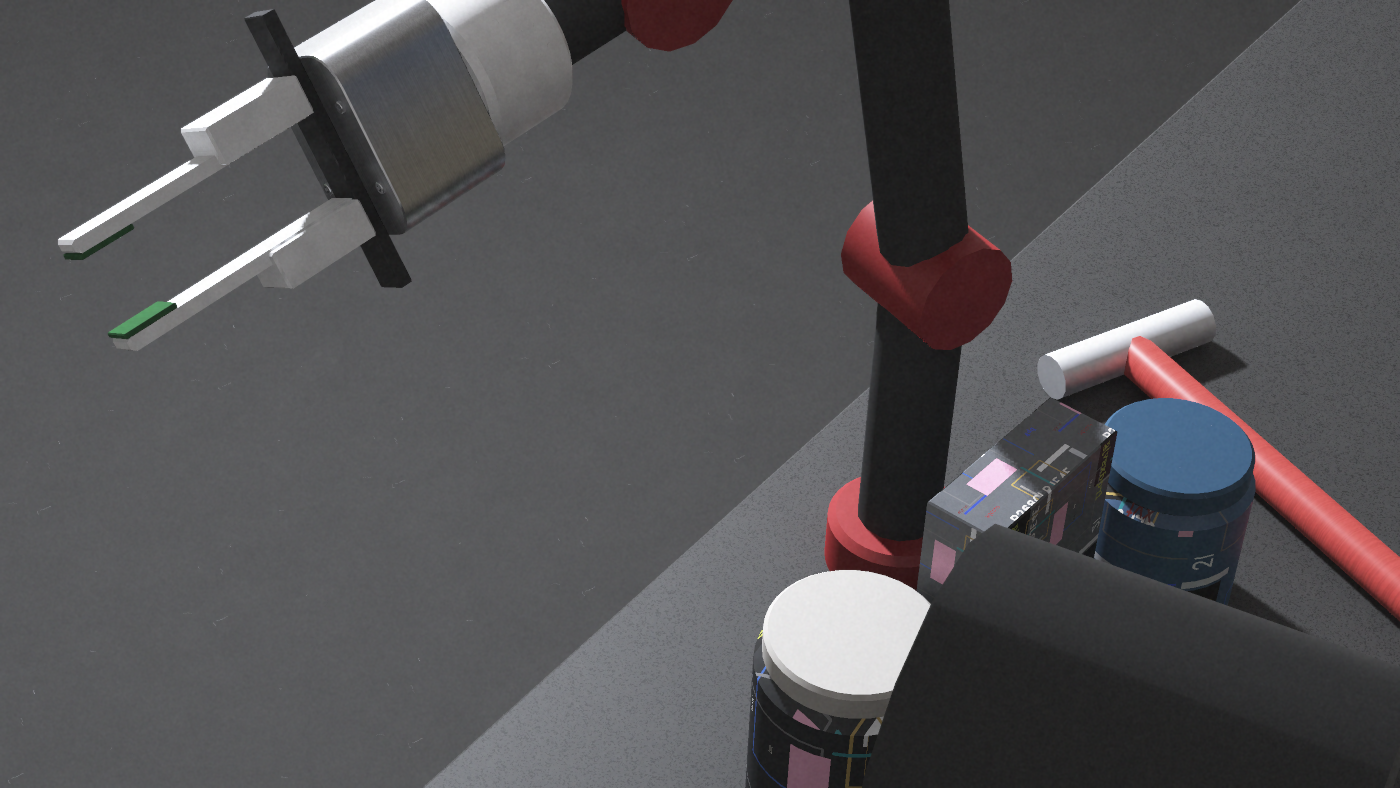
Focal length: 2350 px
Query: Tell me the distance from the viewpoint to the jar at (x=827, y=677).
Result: around 3 feet
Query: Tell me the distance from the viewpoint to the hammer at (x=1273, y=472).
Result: around 4 feet
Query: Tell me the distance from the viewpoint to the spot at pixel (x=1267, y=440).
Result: around 4 feet
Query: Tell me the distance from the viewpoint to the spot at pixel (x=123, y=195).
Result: around 9 feet
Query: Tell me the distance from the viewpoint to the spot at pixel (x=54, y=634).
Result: around 7 feet
